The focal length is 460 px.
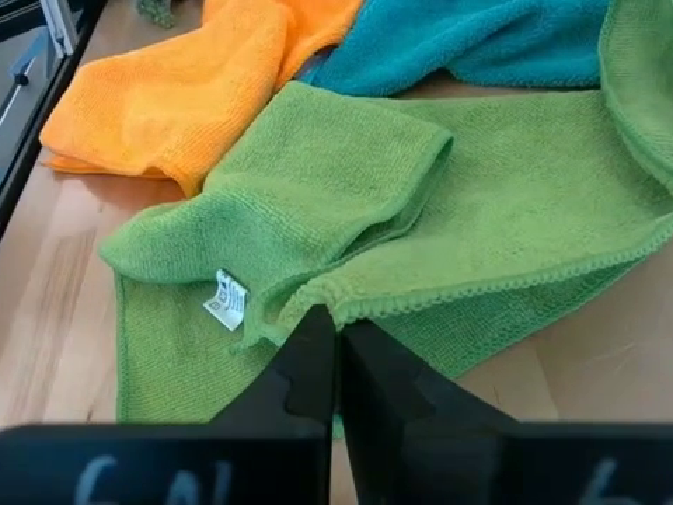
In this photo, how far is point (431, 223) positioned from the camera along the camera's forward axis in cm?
20.7

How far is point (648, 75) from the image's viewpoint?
21.3 centimetres

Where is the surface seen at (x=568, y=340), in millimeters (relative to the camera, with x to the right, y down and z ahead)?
(86, 33, 178)

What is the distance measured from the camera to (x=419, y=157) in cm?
20.7

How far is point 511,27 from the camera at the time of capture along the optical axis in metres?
0.25

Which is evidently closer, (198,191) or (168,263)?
(168,263)

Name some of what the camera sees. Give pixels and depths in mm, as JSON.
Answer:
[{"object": "small white label", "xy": [225, 298], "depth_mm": 215}]

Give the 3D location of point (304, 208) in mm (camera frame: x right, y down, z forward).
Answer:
(-13, -18, 185)

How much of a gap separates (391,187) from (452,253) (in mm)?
41

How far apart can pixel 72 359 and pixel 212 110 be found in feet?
0.53

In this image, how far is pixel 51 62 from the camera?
46.5 cm

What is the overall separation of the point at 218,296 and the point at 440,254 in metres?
0.11

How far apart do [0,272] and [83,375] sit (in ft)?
0.43

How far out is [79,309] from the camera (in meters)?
0.26

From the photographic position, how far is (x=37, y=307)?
26.7cm

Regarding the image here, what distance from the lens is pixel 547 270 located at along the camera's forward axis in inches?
6.34

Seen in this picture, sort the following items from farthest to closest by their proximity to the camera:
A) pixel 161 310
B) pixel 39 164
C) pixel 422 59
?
pixel 39 164 > pixel 422 59 > pixel 161 310

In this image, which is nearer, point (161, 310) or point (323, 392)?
point (323, 392)
